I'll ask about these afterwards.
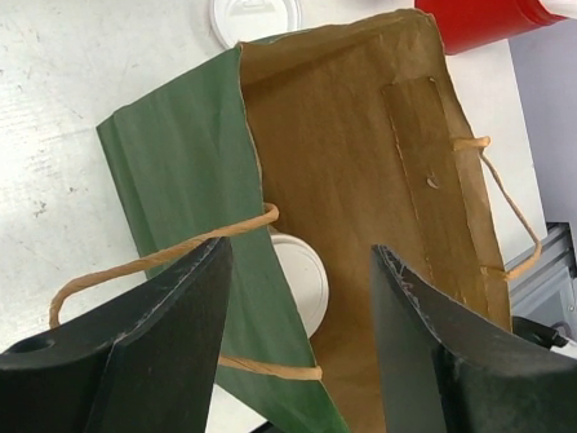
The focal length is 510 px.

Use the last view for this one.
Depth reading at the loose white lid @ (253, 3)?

Approx. 476 mm

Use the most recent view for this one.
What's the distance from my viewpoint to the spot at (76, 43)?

Approx. 410 mm

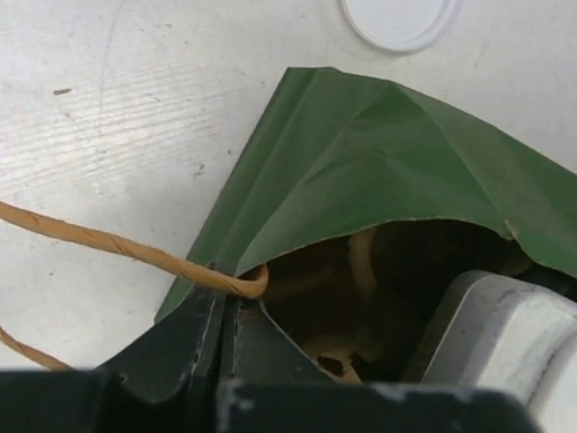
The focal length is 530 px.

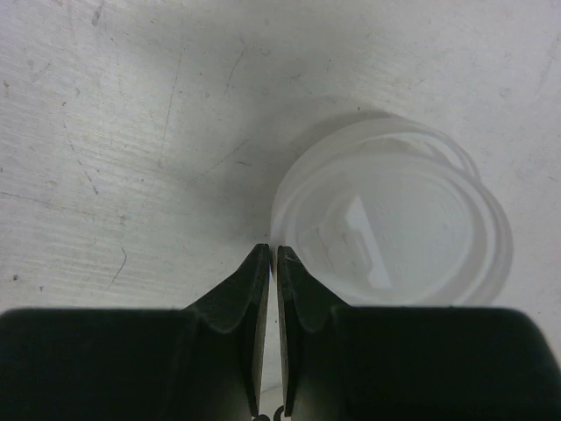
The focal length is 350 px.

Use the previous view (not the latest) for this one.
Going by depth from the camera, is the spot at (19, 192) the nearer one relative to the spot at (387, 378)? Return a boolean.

False

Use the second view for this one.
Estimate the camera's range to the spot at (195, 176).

Approx. 395 mm

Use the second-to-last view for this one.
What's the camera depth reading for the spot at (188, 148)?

Approx. 391 mm

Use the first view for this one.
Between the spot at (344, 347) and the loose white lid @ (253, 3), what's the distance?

Approx. 323 mm

